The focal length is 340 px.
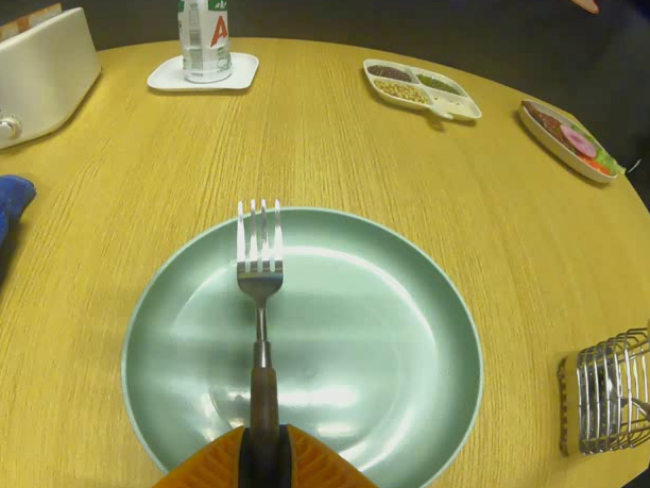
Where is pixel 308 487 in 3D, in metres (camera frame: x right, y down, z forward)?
(-0.002, 0.087, 0.082)

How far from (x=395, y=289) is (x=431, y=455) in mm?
123

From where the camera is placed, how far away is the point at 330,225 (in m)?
0.226

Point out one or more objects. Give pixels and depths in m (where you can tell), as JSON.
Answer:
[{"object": "desk", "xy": [178, 166], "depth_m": 0.264}, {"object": "pale green plate", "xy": [390, 347], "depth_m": 0.199}, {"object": "wire cutlery holder", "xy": [617, 388]}]

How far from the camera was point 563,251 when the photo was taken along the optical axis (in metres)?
0.302

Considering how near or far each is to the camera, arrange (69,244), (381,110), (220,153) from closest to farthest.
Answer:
(69,244) < (220,153) < (381,110)

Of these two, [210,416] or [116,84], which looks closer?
[210,416]

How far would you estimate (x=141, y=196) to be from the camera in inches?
9.40

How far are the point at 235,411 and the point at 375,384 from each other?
0.083 meters

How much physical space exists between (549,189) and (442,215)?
21.3cm

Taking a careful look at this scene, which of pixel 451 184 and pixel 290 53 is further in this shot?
pixel 290 53

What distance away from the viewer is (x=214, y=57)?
0.316 metres

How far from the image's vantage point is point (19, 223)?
0.661 feet

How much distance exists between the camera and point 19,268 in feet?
0.589

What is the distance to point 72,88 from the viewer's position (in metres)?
0.267

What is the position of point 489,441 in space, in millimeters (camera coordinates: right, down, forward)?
(120, 145, 175)

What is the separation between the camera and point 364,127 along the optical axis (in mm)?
358

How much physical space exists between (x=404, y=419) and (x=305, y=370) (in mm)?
69
